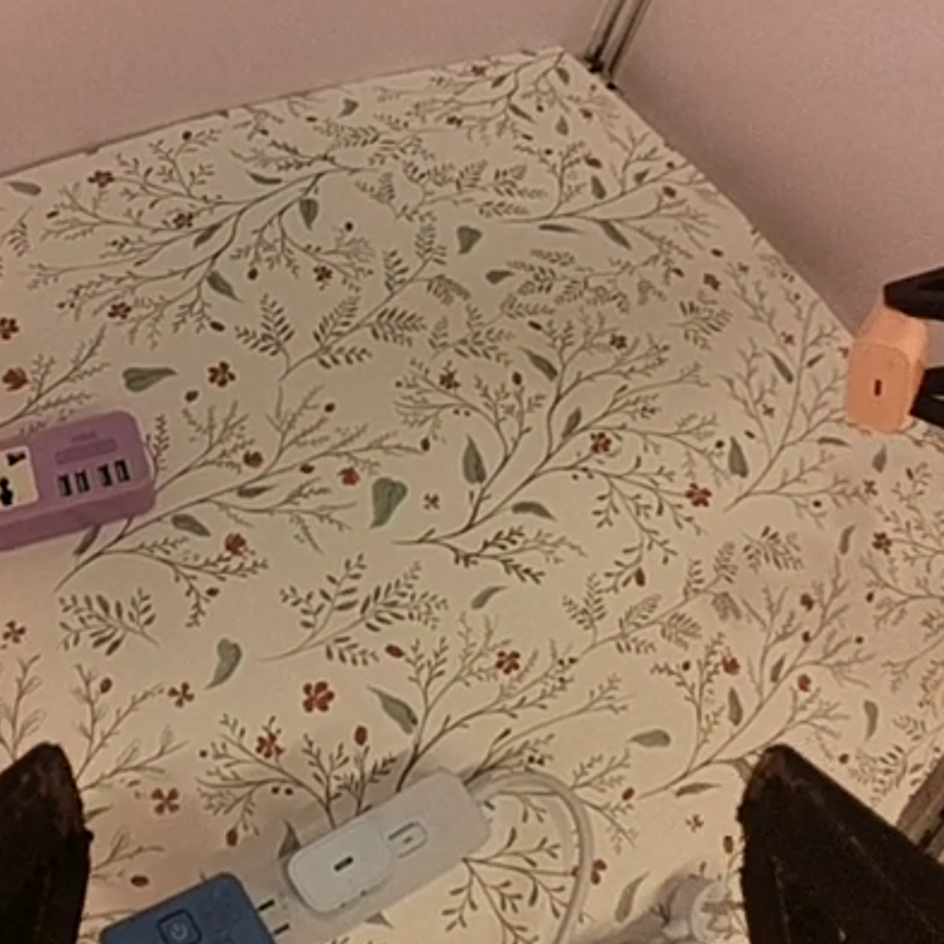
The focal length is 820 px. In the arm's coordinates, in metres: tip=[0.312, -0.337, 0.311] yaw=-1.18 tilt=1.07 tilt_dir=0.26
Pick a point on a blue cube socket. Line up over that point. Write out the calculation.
Blue cube socket: at (210, 928)
Where the gripper would land: (263, 864)
Offset right in the image ≈ -0.023 m
Offset up in the image ≈ -0.029 m
Image right, in the arm's axes = (cos(yaw), sin(yaw)) = (cos(-1.18), sin(-1.18)) = (0.381, -0.925)
Image up, in the arm's axes = (-sin(yaw), cos(yaw)) = (0.925, 0.381)
Move = offset right × image right + offset up × image up = -0.023 × (0.381, -0.925) + (-0.029) × (0.925, 0.381) = (-0.036, 0.010) m
Goal = tip + move = (0.312, -0.337) + (-0.036, 0.010) = (0.276, -0.327) m
Length of the move = √((-0.036)² + 0.010²) = 0.037 m
Lined up before the move (within 0.02 m)? 0.037 ≥ 0.02, so no
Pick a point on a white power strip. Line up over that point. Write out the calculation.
White power strip: at (380, 856)
Where the gripper would land: (263, 864)
Offset right in the image ≈ 0.044 m
Offset up in the image ≈ 0.005 m
Image right, in the arm's axes = (cos(yaw), sin(yaw)) = (cos(-1.18), sin(-1.18)) = (0.381, -0.925)
Image up, in the arm's axes = (-sin(yaw), cos(yaw)) = (0.925, 0.381)
Move = offset right × image right + offset up × image up = 0.044 × (0.381, -0.925) + 0.005 × (0.925, 0.381) = (0.021, -0.039) m
Goal = tip + move = (0.312, -0.337) + (0.021, -0.039) = (0.333, -0.376) m
Length of the move = √(0.021² + (-0.039)²) = 0.044 m
Lined up before the move (within 0.02 m)? 0.044 ≥ 0.02, so no
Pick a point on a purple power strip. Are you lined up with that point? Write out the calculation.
Purple power strip: at (75, 476)
Where the gripper would land: (263, 864)
Offset right in the image ≈ -0.113 m
Offset up in the image ≈ 0.181 m
Image right, in the arm's axes = (cos(yaw), sin(yaw)) = (cos(-1.18), sin(-1.18)) = (0.381, -0.925)
Image up, in the arm's axes = (-sin(yaw), cos(yaw)) = (0.925, 0.381)
Move = offset right × image right + offset up × image up = -0.113 × (0.381, -0.925) + 0.181 × (0.925, 0.381) = (0.124, 0.173) m
Goal = tip + move = (0.312, -0.337) + (0.124, 0.173) = (0.436, -0.164) m
Length of the move = √(0.124² + 0.173²) = 0.213 m
Lined up (within 0.02 m)? 0.213 ≥ 0.02, so no
